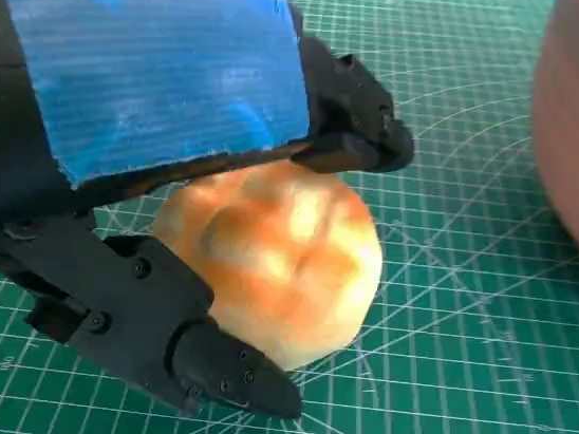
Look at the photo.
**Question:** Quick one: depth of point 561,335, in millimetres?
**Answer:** It's 152 millimetres away.

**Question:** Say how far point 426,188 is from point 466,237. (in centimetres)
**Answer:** It's about 3.0 centimetres.

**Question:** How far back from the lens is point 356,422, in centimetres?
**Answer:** 13.1 centimetres, roughly.

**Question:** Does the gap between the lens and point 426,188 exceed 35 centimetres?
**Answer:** no

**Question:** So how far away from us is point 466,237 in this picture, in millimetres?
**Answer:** I'd estimate 178 millimetres.

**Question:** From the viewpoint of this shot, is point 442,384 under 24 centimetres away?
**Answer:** yes

